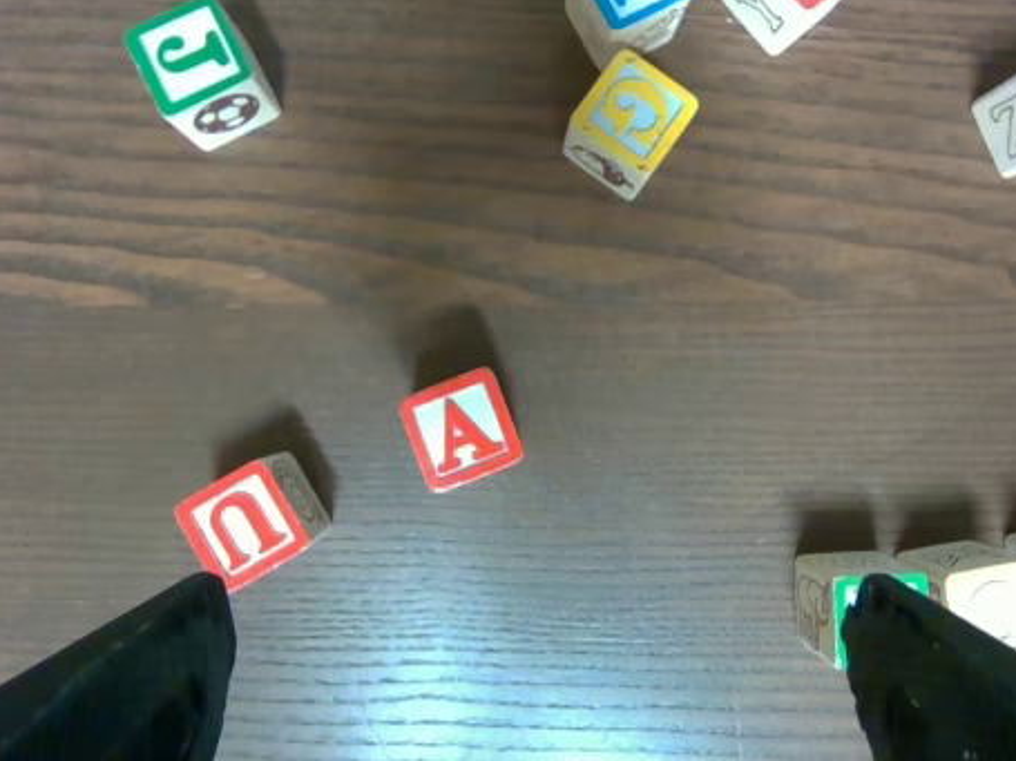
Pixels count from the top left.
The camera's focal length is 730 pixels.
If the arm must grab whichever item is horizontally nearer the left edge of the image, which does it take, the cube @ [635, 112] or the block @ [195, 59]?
the block
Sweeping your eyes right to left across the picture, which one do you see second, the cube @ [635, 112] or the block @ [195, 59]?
the block
